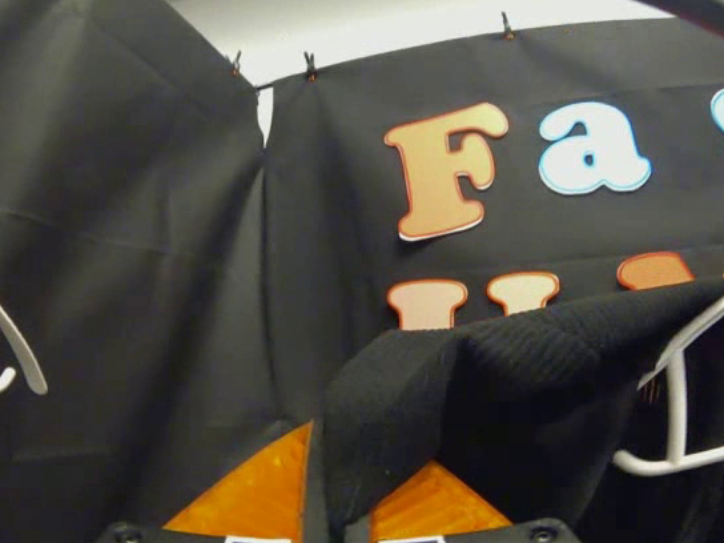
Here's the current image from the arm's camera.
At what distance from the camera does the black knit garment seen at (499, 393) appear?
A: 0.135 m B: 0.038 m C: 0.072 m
A
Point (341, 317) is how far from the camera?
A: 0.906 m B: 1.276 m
A
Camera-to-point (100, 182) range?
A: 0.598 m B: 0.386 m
A
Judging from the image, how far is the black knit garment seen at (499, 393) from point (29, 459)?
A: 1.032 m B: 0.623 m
B
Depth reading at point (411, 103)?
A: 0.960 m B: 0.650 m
A
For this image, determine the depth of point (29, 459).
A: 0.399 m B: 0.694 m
A
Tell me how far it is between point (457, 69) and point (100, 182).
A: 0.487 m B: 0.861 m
B
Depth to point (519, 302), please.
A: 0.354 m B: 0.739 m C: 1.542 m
B
